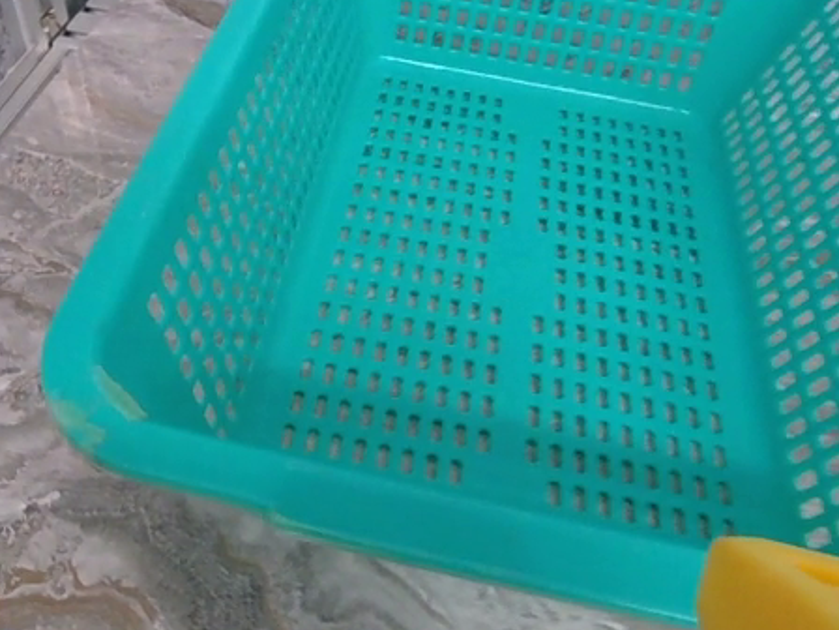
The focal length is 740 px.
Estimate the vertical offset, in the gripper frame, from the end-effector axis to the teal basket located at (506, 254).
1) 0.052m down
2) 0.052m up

1

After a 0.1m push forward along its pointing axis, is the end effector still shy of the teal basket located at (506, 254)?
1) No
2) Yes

2

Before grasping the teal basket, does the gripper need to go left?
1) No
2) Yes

1

